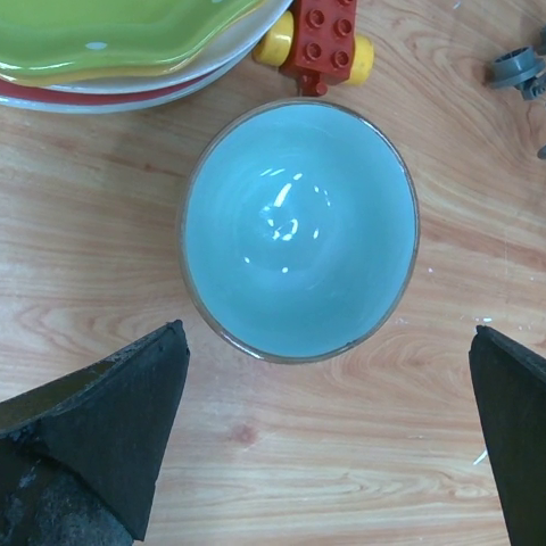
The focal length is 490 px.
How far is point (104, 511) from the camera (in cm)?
9.4
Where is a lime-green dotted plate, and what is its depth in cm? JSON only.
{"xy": [44, 42], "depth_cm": 16.0}
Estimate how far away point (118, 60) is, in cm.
16.6
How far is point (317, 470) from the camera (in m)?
0.316
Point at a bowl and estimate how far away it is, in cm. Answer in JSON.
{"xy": [298, 224], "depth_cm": 25.3}
